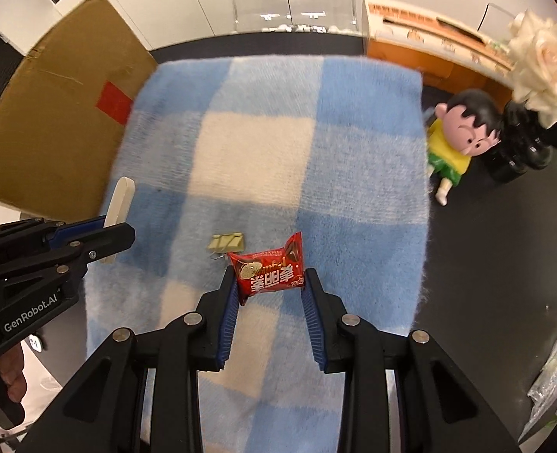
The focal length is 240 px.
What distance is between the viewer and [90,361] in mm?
45

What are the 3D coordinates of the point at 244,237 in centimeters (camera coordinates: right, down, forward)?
(-3.3, 1.1, 23.5)

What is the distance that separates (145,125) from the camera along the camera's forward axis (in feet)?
0.869

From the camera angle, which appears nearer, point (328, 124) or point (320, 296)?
point (320, 296)

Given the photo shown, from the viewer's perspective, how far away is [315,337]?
8.2 cm

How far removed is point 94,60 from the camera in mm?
171

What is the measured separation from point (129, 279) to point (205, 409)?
182 mm

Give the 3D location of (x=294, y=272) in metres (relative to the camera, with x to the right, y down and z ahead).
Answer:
(0.008, 0.022, 0.114)

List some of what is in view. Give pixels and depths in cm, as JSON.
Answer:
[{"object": "cartoon doll", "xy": [457, 138], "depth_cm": 18.1}, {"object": "blanket", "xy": [364, 185], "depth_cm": 22.7}, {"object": "yellow binder clip", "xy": [226, 242], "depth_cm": 22.9}, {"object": "red snack packet", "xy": [267, 274], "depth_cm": 11.1}]

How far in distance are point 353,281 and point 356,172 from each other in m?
0.109

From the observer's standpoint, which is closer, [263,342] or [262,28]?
[263,342]

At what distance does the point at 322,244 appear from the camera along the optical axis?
22.2 centimetres

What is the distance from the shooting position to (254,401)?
0.206 metres

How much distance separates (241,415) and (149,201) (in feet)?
0.892

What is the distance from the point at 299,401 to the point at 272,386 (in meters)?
0.035

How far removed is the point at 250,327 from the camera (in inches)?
8.74

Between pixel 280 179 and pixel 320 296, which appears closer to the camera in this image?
pixel 320 296

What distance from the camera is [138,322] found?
238 mm
